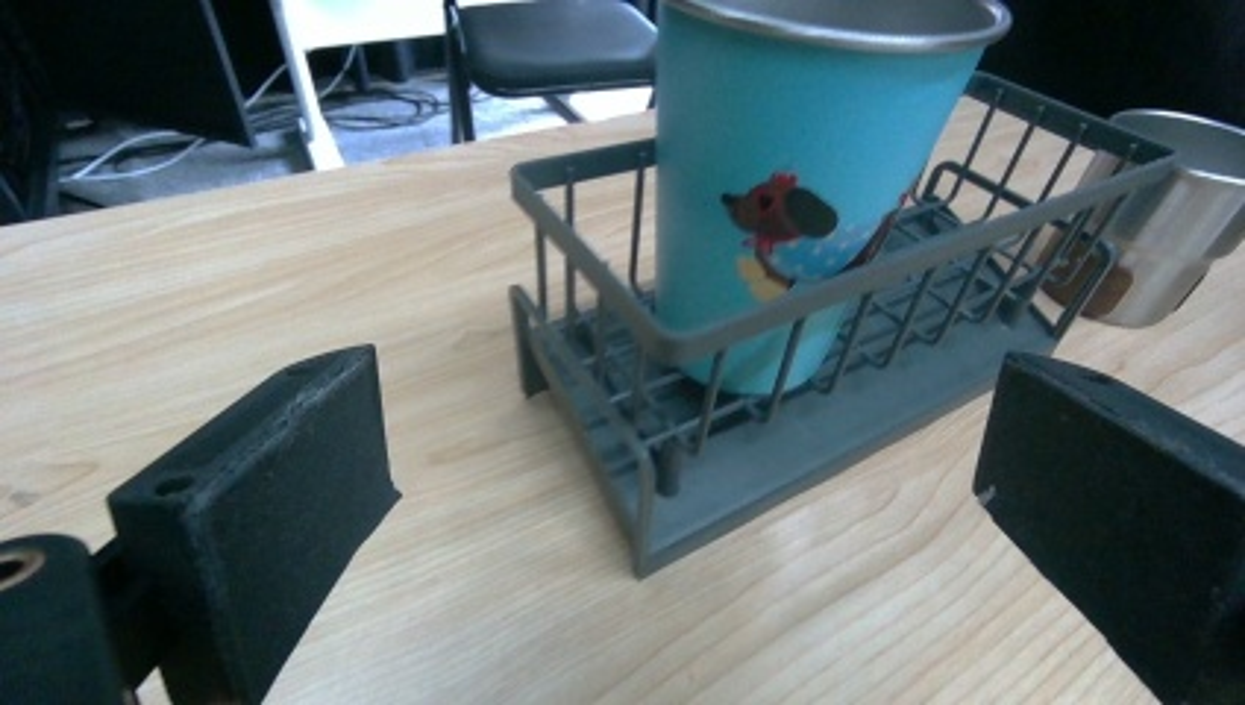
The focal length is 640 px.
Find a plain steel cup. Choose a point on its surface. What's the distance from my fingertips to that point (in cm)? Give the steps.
Where the fingertips would meet: at (677, 395), depth ≈ 11.4 cm
Plain steel cup: at (1161, 221), depth ≈ 28.7 cm
Forward = object depth - fingertip depth = 28.7 - 11.4 = 17.3 cm
Right of the fingertips ≈ 23.5 cm
Down from the fingertips ≈ -6.7 cm
Total distance = √(forward² + right² + down²) = √(17.3² + 23.5² + (-6.7)²) = 29.9 cm
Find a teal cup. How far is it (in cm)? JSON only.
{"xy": [800, 183], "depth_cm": 14.9}
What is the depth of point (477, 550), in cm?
21.3
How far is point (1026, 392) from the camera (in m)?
0.08
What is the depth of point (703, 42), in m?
0.14
